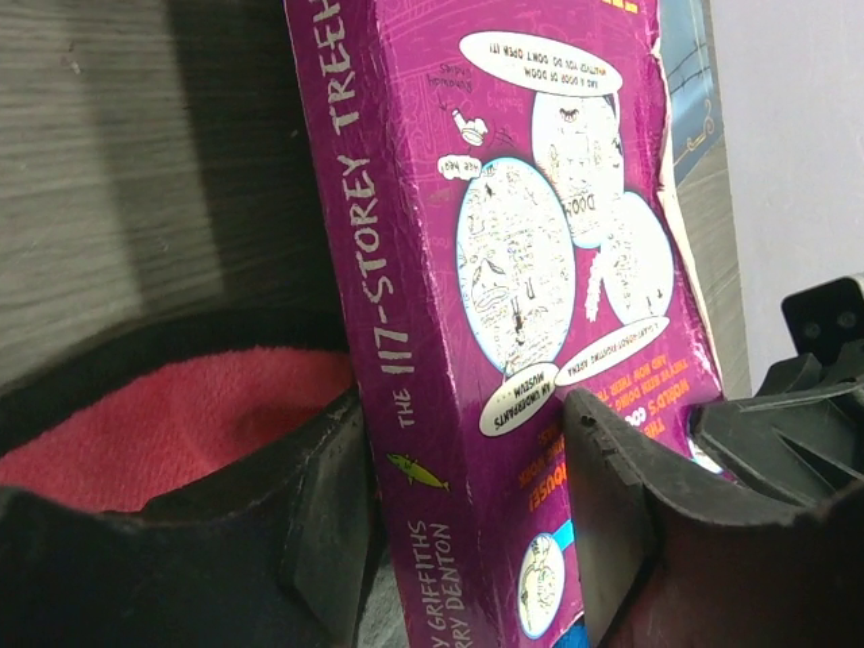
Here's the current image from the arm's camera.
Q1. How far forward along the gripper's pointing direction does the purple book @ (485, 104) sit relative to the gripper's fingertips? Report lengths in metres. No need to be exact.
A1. 0.04 m

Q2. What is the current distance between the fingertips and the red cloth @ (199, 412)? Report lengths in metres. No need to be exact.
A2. 0.06 m

